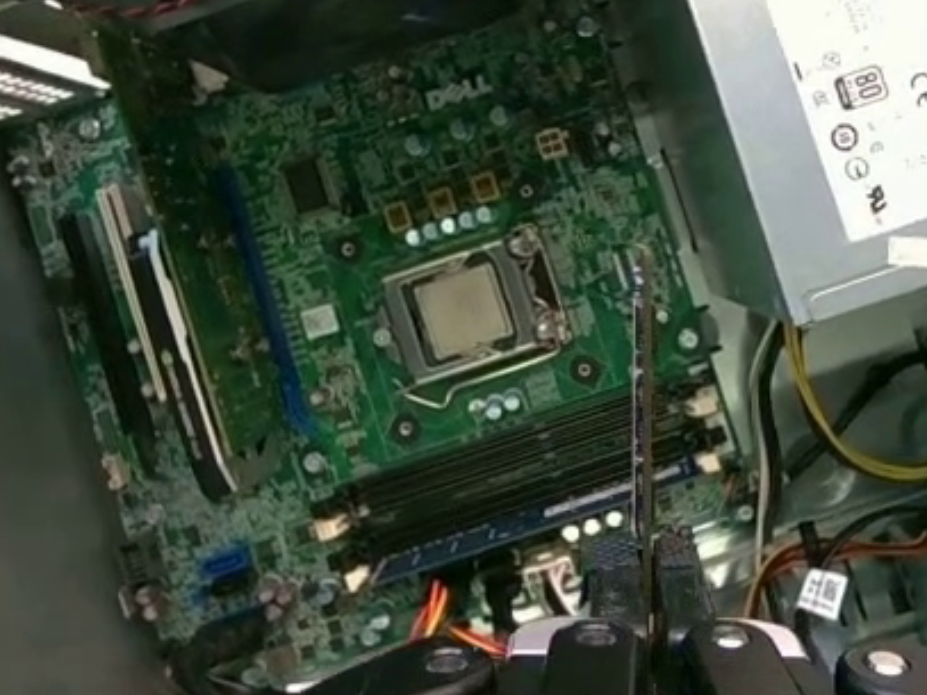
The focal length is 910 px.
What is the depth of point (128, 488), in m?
0.355
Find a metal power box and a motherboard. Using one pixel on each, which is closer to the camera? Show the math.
Metal power box: at (857, 105), depth: about 22.2 cm
Motherboard: at (347, 295), depth: about 35.9 cm
Comparison: 22.2 < 35.9
Closer: metal power box
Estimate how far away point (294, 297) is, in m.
0.360
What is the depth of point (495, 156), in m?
0.361
